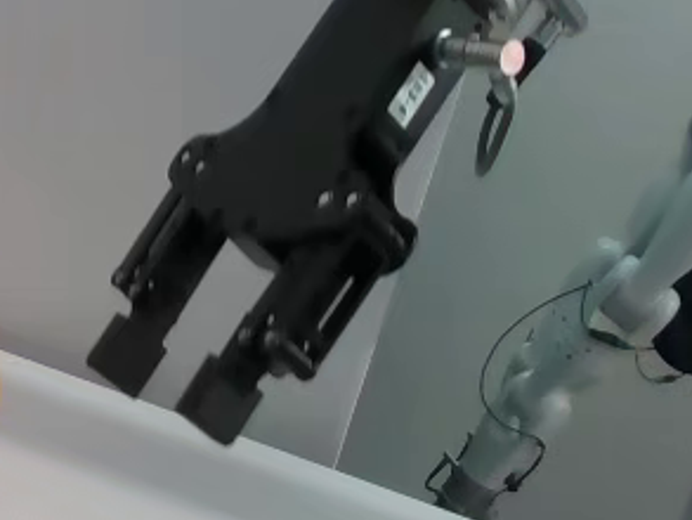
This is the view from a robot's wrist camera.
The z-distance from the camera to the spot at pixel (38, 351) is 0.86m.
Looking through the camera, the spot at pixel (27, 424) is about 0.70m away.
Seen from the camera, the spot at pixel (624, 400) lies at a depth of 2.20m.
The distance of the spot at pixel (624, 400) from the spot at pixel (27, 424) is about 1.61m.
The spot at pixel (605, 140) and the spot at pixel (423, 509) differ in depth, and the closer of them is the spot at pixel (423, 509).
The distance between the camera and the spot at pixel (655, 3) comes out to 2.20m.
